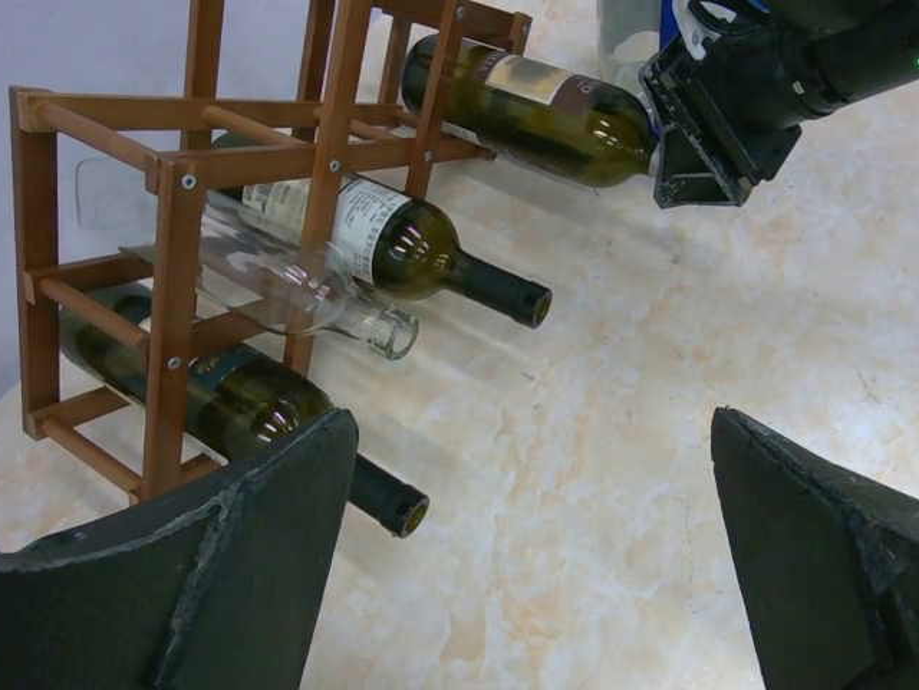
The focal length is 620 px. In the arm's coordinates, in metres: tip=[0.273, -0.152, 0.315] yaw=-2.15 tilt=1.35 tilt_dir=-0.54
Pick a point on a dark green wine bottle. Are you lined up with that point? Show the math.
Dark green wine bottle: pixel (395, 233)
Going straight down, the gripper lands at: (613, 578)
Offset right in the picture: about -0.129 m
Offset up in the picture: about 0.213 m
Picture right, in the arm's axes = (cos(yaw), sin(yaw)) = (cos(-2.15), sin(-2.15)) = (-0.547, -0.837)
Picture up, in the arm's axes = (-sin(yaw), cos(yaw)) = (0.837, -0.547)
Move = offset right * picture right + offset up * picture up = -0.129 * (-0.547, -0.837) + 0.213 * (0.837, -0.547) = (0.249, -0.009) m
New position = tip + move = (0.273, -0.152) + (0.249, -0.009) = (0.522, -0.161) m
Length of the move = sqrt(0.249^2 + (-0.009)^2) = 0.249 m
Lined up (within 0.02 m)? 0.249 >= 0.02, so no
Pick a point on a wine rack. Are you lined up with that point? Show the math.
Wine rack: pixel (339, 143)
Going straight down, the gripper lands at: (613, 578)
Offset right in the picture: about -0.147 m
Offset up in the picture: about 0.242 m
Picture right, in the arm's axes = (cos(yaw), sin(yaw)) = (cos(-2.15), sin(-2.15)) = (-0.547, -0.837)
Picture up, in the arm's axes = (-sin(yaw), cos(yaw)) = (0.837, -0.547)
Move = offset right * picture right + offset up * picture up = -0.147 * (-0.547, -0.837) + 0.242 * (0.837, -0.547) = (0.283, -0.009) m
New position = tip + move = (0.273, -0.152) + (0.283, -0.009) = (0.556, -0.161) m
Length of the move = sqrt(0.283^2 + (-0.009)^2) = 0.283 m
Lined up (within 0.02 m)? 0.283 >= 0.02, so no
